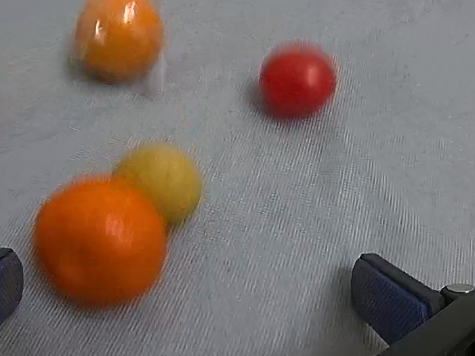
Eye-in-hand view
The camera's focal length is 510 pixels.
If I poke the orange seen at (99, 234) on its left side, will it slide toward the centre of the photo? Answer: Yes.
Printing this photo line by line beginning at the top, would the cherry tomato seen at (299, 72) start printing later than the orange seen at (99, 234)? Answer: No.
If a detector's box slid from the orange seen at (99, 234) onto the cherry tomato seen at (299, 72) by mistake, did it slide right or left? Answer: Right.
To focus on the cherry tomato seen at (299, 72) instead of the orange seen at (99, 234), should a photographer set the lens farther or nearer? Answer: Farther.
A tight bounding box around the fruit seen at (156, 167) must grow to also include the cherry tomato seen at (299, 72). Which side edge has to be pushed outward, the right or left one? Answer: Right.
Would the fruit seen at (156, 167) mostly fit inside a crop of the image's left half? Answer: Yes.
